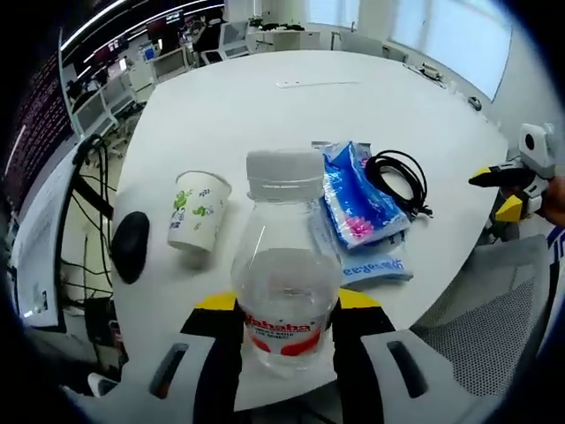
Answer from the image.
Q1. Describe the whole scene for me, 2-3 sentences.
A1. Wide-angle view over a big white table in a bright office, with a clear bottle with a red label between the gripper's fingers. A patterned paper cup and a black mouse are to the left, with blue packs and a coiled black cable to the right. Chairs and desks are visible in the background, and another gripper with yellow tips shows at the right edge.

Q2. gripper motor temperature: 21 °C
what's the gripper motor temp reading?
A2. 21 °C

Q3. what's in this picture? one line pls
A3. A gripper with yellow-tipped fingers is at a clear plastic bottle on a white table, with a paper cup, a black mouse, blue packs and a coiled black cable around it.

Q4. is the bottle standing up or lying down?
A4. It looks upright, with the cap at the top.

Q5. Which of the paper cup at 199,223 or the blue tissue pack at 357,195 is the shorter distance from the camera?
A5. Pretty sure it's the paper cup.

